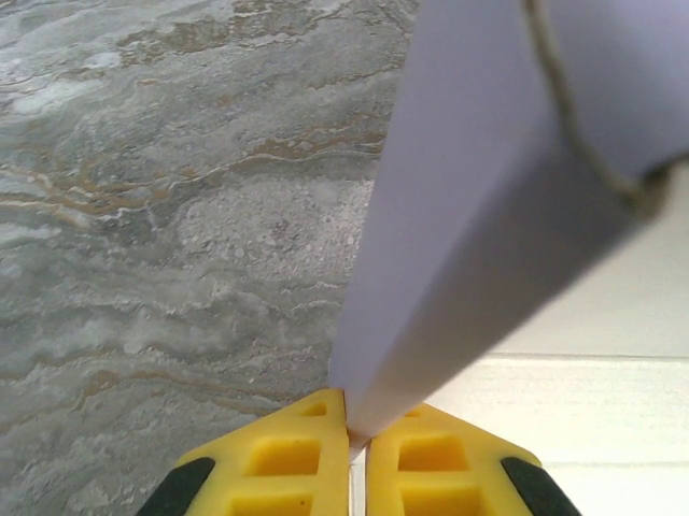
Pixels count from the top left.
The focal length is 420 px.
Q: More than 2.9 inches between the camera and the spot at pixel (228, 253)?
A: yes
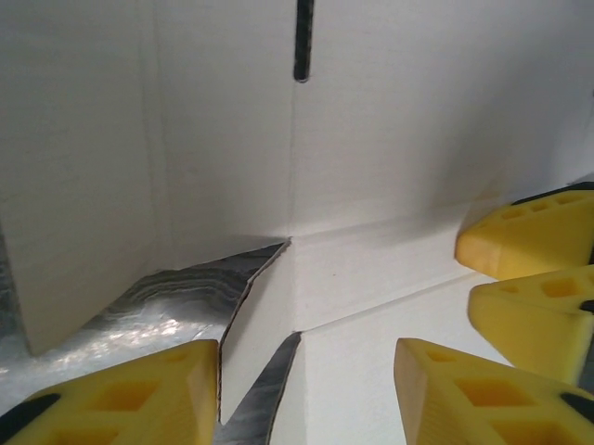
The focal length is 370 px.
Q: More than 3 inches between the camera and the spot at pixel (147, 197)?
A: yes
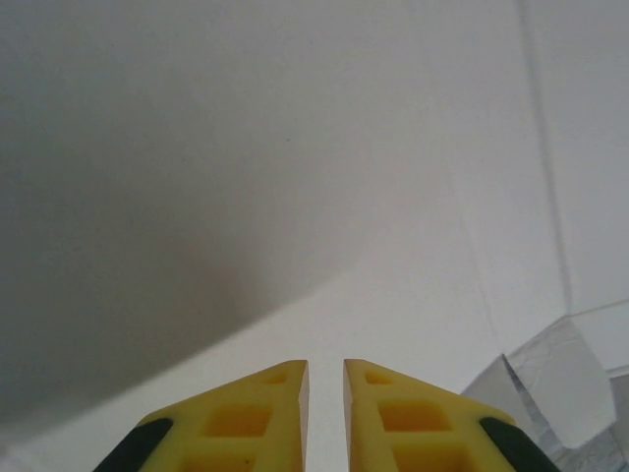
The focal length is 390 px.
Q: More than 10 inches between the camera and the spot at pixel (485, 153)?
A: no
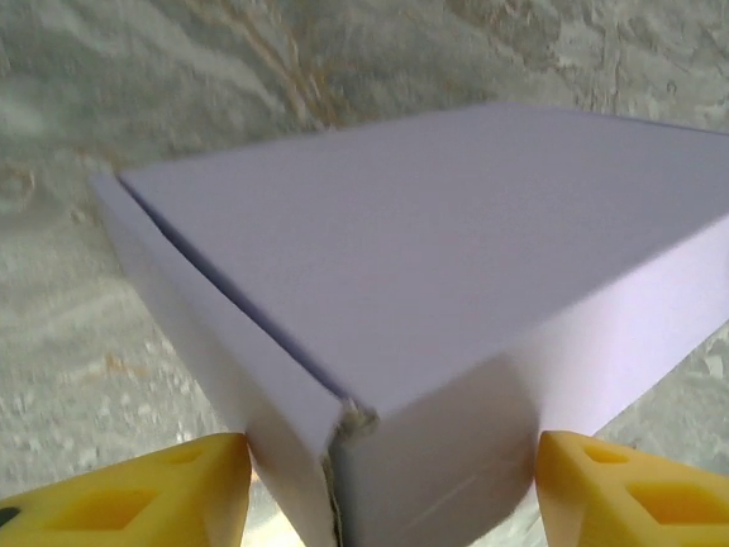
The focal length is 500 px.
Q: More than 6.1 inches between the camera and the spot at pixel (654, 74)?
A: yes
